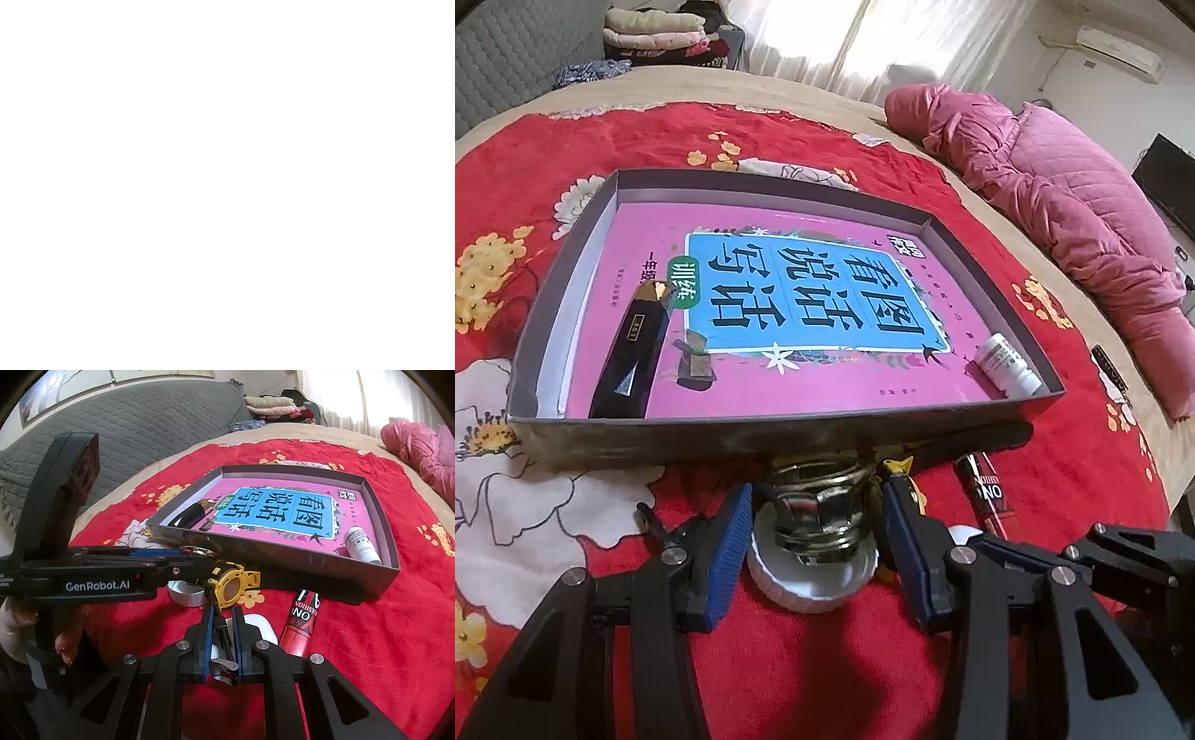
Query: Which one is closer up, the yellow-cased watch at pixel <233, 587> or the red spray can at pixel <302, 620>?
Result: the red spray can
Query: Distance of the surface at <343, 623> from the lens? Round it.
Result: 12 centimeters
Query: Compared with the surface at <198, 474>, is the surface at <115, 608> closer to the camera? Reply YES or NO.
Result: YES
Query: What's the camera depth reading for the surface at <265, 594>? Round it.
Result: 16 centimeters
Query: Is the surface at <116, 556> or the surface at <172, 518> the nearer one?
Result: the surface at <116, 556>
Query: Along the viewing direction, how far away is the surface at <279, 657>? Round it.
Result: 7 centimeters
